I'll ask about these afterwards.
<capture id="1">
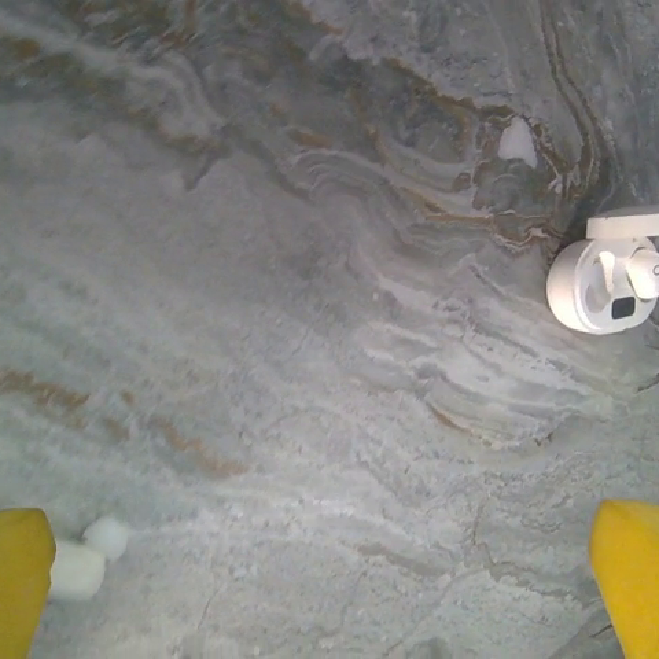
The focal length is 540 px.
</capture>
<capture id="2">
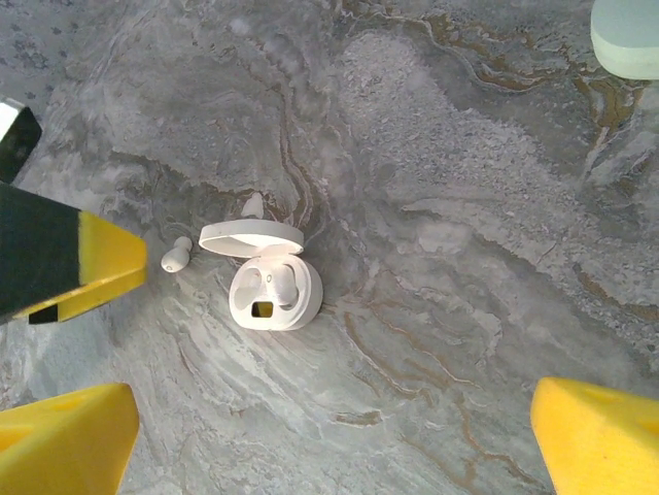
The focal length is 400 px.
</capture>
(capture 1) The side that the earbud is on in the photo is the right.
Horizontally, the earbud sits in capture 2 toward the left.
